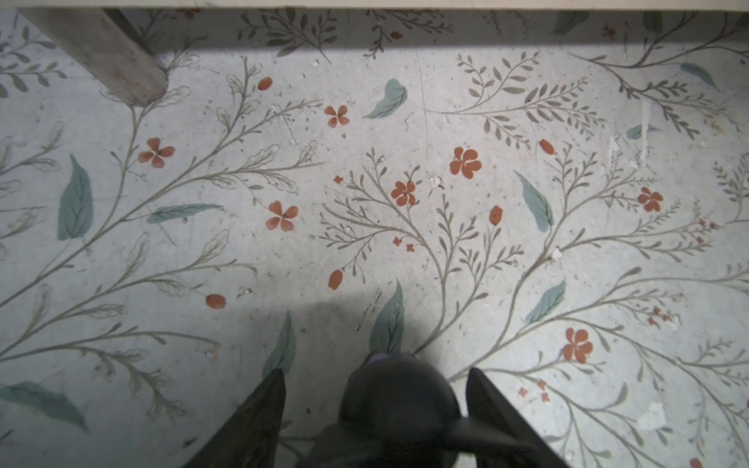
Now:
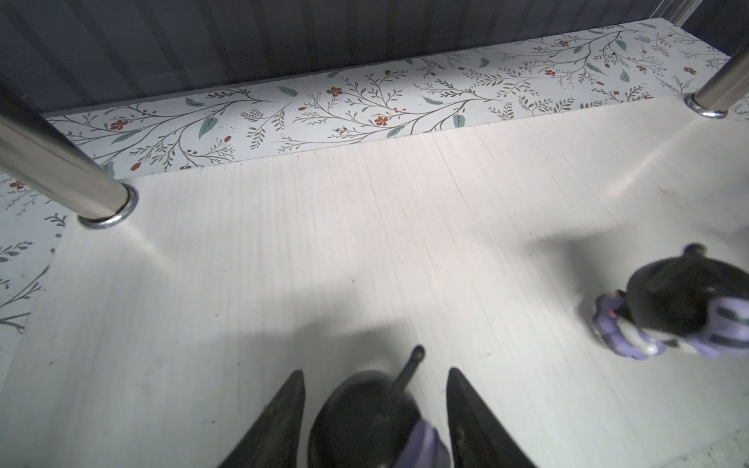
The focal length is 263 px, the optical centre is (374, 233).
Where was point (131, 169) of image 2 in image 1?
out of view
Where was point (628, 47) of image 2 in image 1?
out of view
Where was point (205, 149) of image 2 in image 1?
out of view
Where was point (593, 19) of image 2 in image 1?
out of view
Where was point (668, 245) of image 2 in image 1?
out of view
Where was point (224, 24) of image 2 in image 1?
out of view
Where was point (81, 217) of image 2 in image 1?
out of view
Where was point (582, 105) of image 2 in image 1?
out of view
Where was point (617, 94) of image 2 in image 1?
out of view
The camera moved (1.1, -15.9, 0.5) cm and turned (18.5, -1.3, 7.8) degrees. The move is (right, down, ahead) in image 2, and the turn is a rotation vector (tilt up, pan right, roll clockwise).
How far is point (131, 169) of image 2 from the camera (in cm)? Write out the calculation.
Same point in image 1: out of view, so can't triangulate
Depth by eye ≈ 25.5 cm
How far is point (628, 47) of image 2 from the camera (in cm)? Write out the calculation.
Same point in image 1: out of view, so can't triangulate
Depth by eye ≈ 40.8 cm
